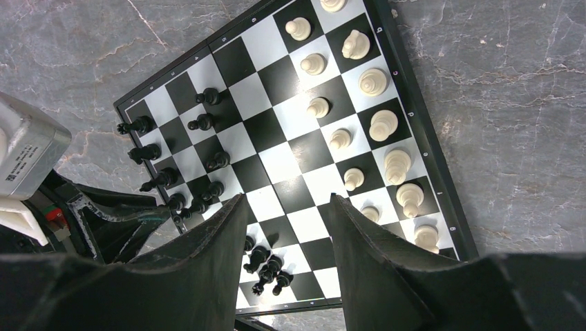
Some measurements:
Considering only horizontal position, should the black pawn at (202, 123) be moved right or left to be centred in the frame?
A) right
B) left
A)
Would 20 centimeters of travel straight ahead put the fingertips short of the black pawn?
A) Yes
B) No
B)
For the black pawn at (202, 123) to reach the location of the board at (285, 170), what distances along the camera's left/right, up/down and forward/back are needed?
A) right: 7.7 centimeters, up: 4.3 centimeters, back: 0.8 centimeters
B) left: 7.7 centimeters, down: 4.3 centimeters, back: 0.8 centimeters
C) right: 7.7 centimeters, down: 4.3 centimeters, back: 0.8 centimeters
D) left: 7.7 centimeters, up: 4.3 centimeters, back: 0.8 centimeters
C)
